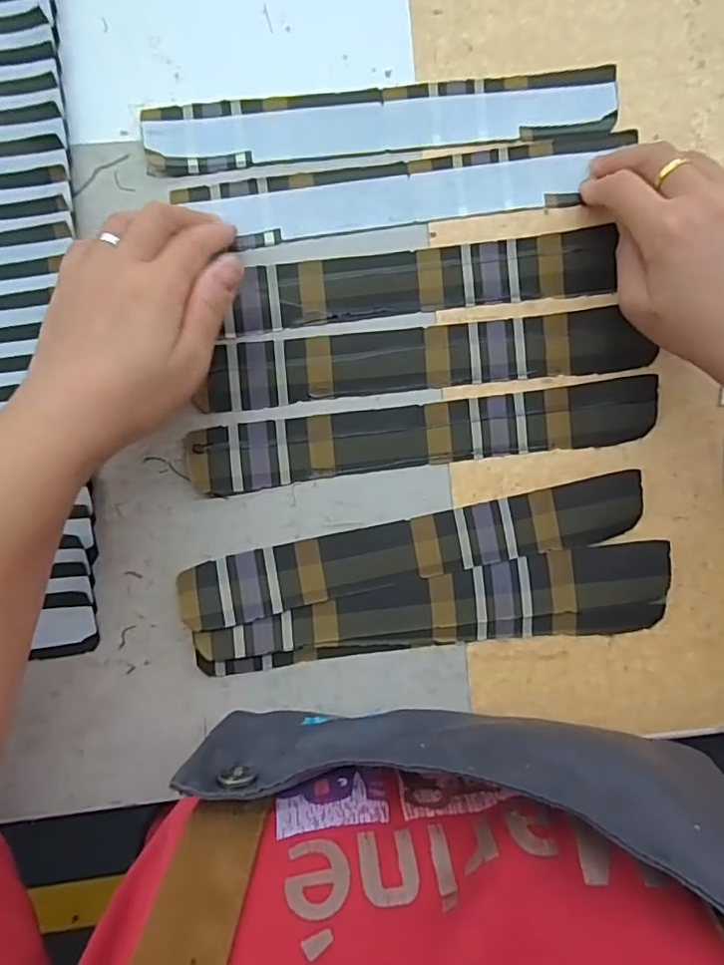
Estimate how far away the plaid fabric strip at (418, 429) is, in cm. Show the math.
Edges: (184, 465), (656, 408)
Actual span ~ 26.9 cm
Apparent span = sqrt((656 - 184)**2 + (465 - 408)**2) = 475 px
Focal length ~ 580 px
Distance from the camera = focal length * actual span / apparent span = 580 * 26.9 / 475 = 32.8 cm
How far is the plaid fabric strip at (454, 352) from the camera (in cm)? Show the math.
Edges: (202, 390), (656, 346)
Actual span ~ 26.0 cm
Apparent span = sqrt((656 - 202)**2 + (390 - 346)**2) = 456 px
Distance from the camera = focal length * actual span / apparent span = 580 * 26.0 / 456 = 33.1 cm
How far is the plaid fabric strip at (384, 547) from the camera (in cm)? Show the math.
Edges: (178, 604), (643, 497)
Actual span ~ 26.5 cm
Apparent span = sqrt((643 - 178)**2 + (604 - 497)**2) = 477 px
Distance from the camera = focal length * actual span / apparent span = 580 * 26.5 / 477 = 32.2 cm
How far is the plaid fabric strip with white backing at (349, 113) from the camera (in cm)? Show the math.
Edges: (142, 144), (617, 98)
Actual span ~ 26.6 cm
Apparent span = sqrt((617 - 142)**2 + (144 - 98)**2) = 477 px
Distance from the camera = focal length * actual span / apparent span = 580 * 26.6 / 477 = 32.3 cm
